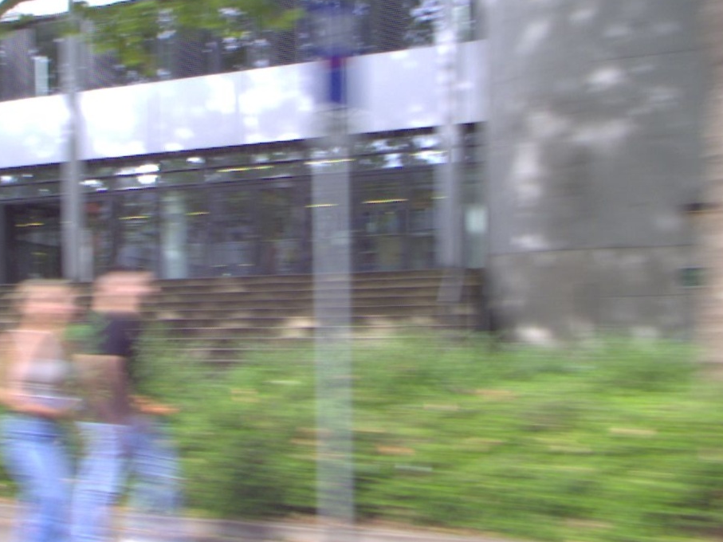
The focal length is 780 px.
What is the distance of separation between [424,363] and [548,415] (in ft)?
3.83

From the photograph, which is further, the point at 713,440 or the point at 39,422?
the point at 713,440

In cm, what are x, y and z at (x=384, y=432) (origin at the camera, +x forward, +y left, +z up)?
(543, -15, -108)

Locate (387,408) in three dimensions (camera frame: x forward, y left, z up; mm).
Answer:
(6101, -192, -1025)

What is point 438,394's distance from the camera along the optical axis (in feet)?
20.0

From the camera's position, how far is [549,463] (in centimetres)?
495

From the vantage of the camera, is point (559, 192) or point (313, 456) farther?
point (559, 192)

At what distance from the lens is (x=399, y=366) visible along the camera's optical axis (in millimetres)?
6444

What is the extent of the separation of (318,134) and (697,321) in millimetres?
9079

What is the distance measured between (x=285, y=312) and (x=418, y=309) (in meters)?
2.14

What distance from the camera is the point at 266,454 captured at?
207 inches

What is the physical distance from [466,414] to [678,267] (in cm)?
780

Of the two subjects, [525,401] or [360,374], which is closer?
[525,401]

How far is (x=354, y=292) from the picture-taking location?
43.7 ft

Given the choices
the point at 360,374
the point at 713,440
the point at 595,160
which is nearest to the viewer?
the point at 713,440

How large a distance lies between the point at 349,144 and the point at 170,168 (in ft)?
53.2

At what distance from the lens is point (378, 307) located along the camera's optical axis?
12.5 meters

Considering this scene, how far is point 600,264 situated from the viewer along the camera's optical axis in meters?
12.4

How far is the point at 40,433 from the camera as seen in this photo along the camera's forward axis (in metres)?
3.78

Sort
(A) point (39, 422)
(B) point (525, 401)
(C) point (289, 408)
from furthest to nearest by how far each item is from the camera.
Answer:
(C) point (289, 408), (B) point (525, 401), (A) point (39, 422)

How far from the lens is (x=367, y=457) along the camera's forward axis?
16.9ft

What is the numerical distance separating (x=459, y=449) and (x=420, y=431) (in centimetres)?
42

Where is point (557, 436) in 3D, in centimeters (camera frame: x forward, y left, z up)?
(527, -126, -105)
